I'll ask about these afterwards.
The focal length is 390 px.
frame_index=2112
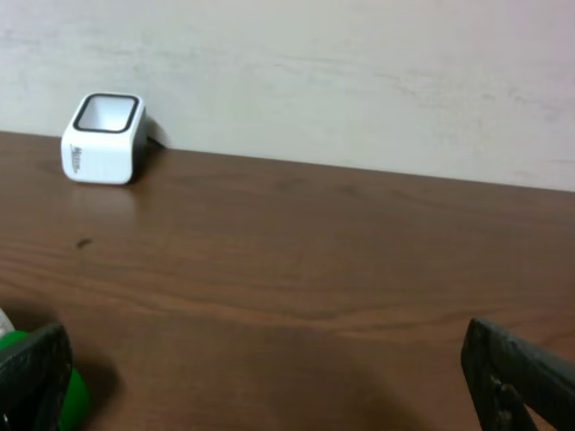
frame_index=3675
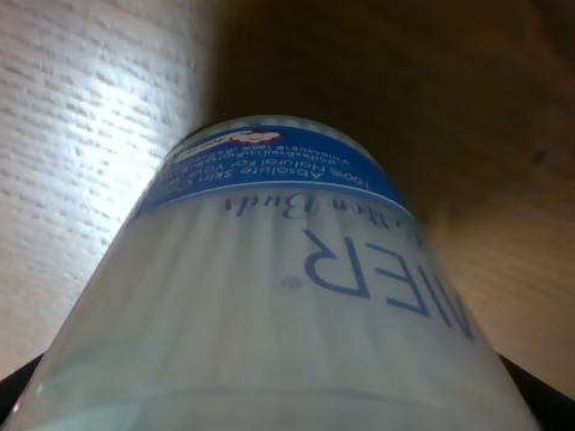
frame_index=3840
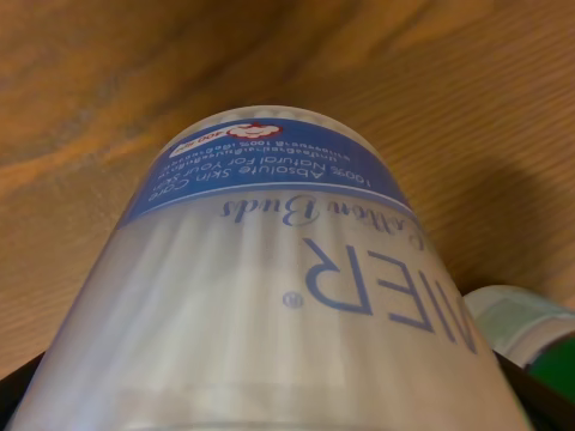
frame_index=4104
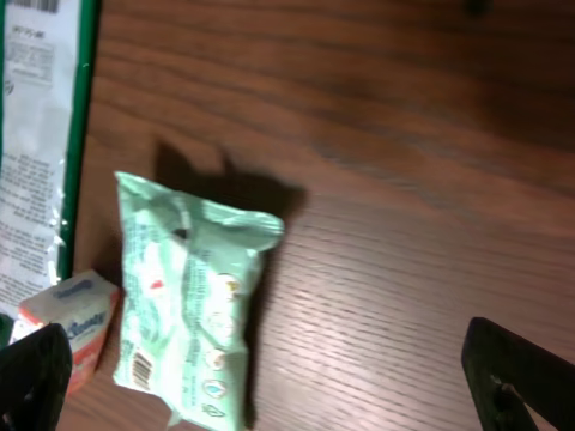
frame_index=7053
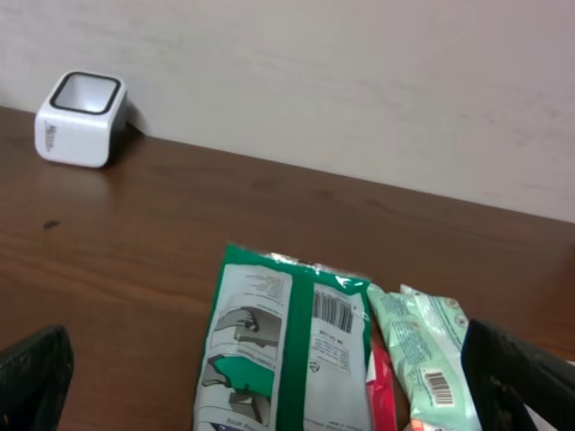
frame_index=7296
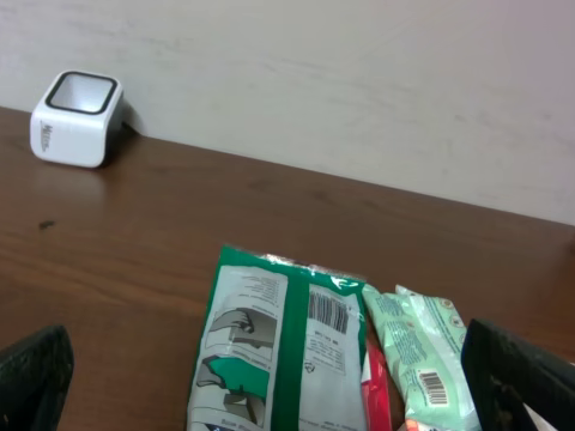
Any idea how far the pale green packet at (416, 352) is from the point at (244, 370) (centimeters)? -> 14.3 cm.
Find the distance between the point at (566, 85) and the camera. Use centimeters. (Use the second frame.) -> 9.5 cm.
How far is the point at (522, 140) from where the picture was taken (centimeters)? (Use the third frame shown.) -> 20.9 cm.
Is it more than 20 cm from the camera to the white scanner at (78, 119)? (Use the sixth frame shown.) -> Yes.
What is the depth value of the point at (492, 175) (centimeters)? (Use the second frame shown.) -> 10.7 cm.
